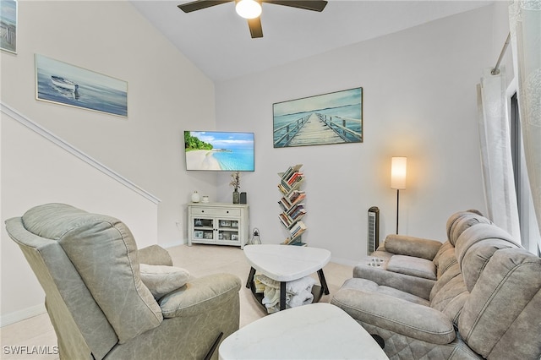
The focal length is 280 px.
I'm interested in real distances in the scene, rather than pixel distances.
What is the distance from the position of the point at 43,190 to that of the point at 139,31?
9.37 feet

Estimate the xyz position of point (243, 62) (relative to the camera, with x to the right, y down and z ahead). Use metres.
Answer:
(-0.43, -1.88, 4.44)

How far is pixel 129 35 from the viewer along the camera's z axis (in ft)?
12.9

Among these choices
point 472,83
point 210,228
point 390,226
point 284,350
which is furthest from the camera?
point 210,228

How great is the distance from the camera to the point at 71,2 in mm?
3354

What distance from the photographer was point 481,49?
9.11 ft

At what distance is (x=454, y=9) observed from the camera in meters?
2.84

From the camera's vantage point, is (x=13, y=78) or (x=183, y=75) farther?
(x=183, y=75)

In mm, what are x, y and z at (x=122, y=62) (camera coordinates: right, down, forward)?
(-2065, -1639, 3877)

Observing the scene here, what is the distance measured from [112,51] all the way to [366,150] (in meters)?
3.63

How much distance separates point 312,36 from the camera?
11.8 ft

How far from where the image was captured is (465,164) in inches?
113

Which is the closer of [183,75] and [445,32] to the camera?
[445,32]

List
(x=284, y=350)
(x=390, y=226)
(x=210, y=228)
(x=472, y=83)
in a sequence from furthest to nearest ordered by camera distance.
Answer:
(x=210, y=228)
(x=390, y=226)
(x=472, y=83)
(x=284, y=350)

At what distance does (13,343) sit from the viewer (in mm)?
1944

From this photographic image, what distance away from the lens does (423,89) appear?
309cm

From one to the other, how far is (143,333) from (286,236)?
10.4 ft

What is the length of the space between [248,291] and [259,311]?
398mm

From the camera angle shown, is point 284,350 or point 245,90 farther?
point 245,90

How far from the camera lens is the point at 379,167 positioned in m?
3.40

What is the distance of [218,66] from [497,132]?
400 cm

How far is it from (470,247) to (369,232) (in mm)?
1933

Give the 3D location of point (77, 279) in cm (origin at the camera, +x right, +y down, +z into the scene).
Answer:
(-75, 39, 108)
